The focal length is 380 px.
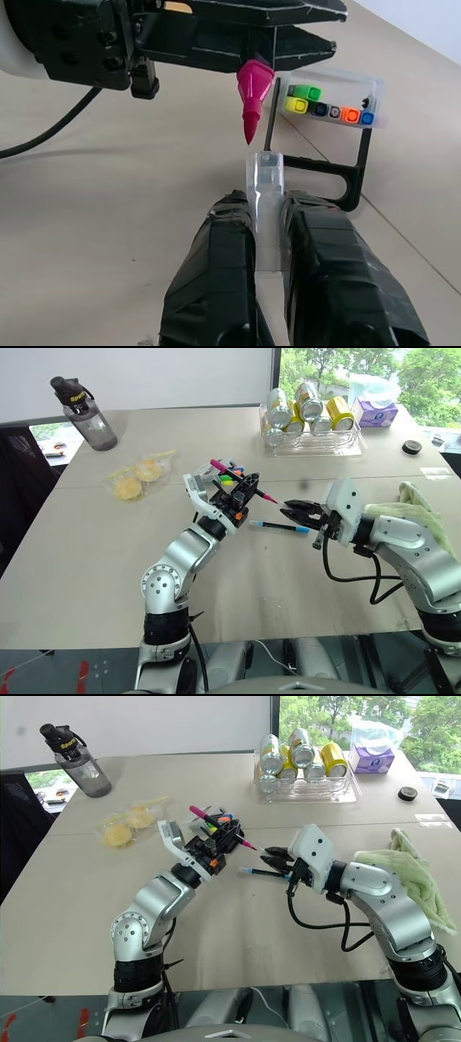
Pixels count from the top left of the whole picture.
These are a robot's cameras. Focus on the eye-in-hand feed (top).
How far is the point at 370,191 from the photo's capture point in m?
0.32

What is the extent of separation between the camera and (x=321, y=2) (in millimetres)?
126

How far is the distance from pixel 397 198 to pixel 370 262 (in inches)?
11.17

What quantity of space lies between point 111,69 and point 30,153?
0.18 m

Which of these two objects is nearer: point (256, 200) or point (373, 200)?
point (256, 200)

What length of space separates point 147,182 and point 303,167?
0.403 feet

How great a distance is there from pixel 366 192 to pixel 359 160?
0.03 meters

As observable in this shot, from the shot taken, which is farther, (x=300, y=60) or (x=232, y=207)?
(x=300, y=60)

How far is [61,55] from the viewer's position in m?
0.13

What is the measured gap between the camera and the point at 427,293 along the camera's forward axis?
256 millimetres

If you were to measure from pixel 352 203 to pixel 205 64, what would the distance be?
19.6 centimetres

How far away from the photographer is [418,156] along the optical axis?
0.37 meters

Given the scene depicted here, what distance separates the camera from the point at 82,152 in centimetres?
28.7

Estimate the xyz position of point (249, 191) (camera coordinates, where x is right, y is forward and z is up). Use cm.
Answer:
(0.5, 10.2, -0.5)

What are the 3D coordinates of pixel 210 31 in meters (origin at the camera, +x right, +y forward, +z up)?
(-0.007, 0.142, 0.053)

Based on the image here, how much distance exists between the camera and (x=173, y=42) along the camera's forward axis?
140mm

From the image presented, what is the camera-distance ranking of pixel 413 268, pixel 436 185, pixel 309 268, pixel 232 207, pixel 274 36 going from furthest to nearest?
1. pixel 436 185
2. pixel 413 268
3. pixel 274 36
4. pixel 232 207
5. pixel 309 268

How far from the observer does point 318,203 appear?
90 mm

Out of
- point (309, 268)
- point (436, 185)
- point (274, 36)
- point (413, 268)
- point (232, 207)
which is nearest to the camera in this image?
point (309, 268)

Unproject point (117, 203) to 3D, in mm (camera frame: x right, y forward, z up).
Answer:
(-77, 258, -21)

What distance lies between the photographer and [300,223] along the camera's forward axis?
0.08m

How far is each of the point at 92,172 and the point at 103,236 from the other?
0.191 ft

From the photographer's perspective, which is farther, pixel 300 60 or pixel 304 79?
pixel 304 79
